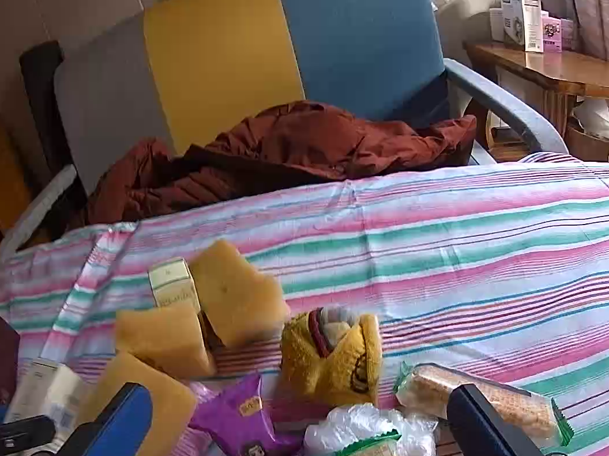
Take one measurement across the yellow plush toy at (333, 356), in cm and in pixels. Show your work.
Actual size ≈ 6.2 cm
Edges: (282, 356), (381, 356)
Size in pixels = 381 − 282 = 99 px
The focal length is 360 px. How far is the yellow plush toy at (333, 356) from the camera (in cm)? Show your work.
Distance from the camera = focal length × actual size ÷ size in pixels = 360 × 6.2 ÷ 99 = 22.5 cm
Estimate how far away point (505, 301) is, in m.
0.249
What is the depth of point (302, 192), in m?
0.417
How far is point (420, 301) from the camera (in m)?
0.271
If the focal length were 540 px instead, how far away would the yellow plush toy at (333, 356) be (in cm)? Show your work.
Distance from the camera = focal length × actual size ÷ size in pixels = 540 × 6.2 ÷ 99 = 33.8 cm
